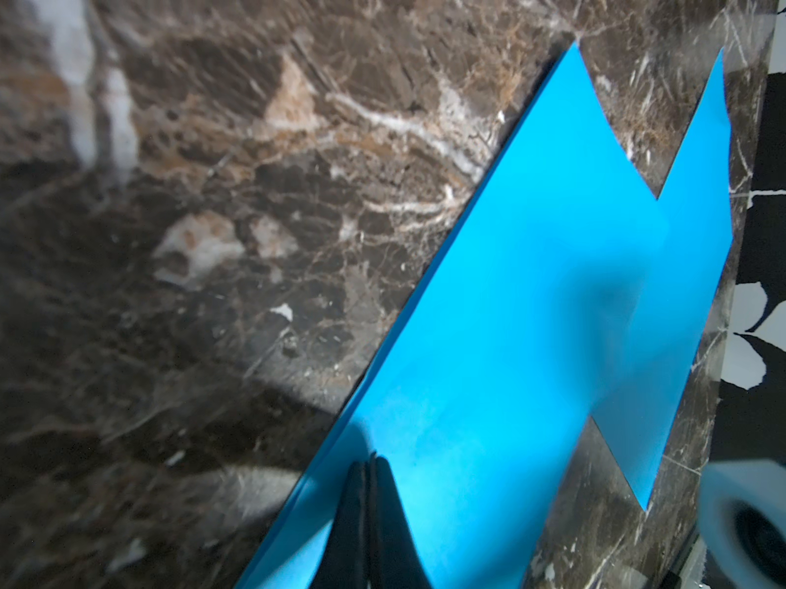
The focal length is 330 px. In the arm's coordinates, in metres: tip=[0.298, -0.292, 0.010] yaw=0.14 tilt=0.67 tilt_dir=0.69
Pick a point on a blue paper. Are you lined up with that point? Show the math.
Blue paper: at (509, 346)
Spot straight below the gripper: (358, 468)
Gap right in the picture ≈ 0.069 m
Gap up in the picture ≈ 0.023 m
Picture right, in the arm's axes = (cos(yaw), sin(yaw)) = (cos(0.14), sin(0.14)) = (0.990, 0.140)
Picture up, in the arm's axes = (-sin(yaw), cos(yaw)) = (-0.140, 0.990)
Move = gap right * picture right + gap up * picture up = 0.069 * (0.990, 0.140) + 0.023 * (-0.140, 0.990) = (0.065, 0.032) m
New position = tip + move = (0.298, -0.292) + (0.065, 0.032) = (0.363, -0.260) m
Distance to move = sqrt(0.065^2 + 0.032^2) = 0.072 m
Lined up (within 0.02 m)? 0.072 >= 0.02, so no
